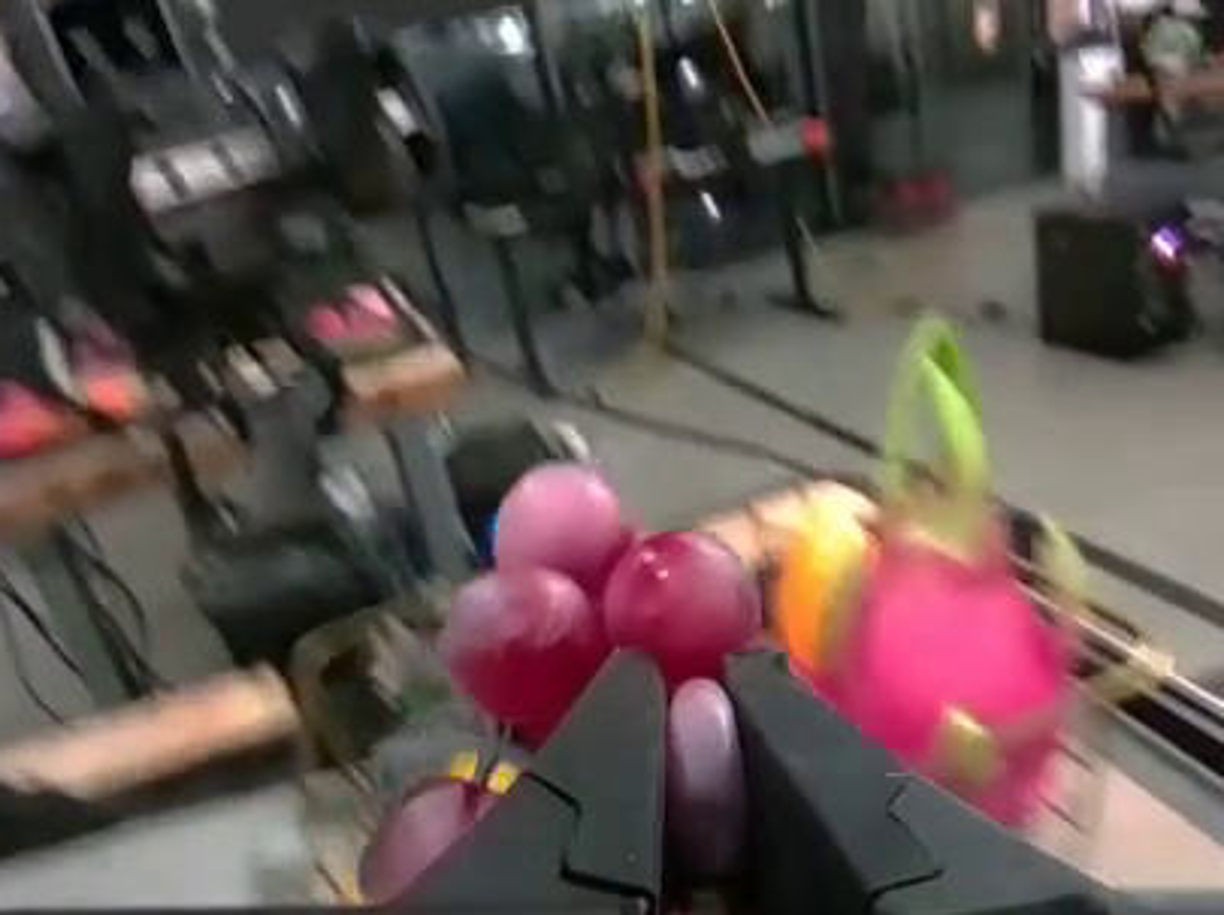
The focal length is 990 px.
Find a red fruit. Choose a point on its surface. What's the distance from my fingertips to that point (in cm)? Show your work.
Where the fingertips would meet: pixel (710, 699), depth ≈ 10.9 cm
Red fruit: pixel (521, 647), depth ≈ 11.2 cm
Ahead = object depth - fingertip depth = 11.2 - 10.9 = 0.3 cm
Right of the fingertips ≈ -2.1 cm
Down from the fingertips ≈ -0.5 cm
Total distance = sqrt(ahead^2 + right^2 + down^2) = sqrt(0.3^2 + (-2.1)^2 + (-0.5)^2) = 2.2 cm
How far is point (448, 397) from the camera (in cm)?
150.2
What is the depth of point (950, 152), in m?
4.909
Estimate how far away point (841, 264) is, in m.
4.833
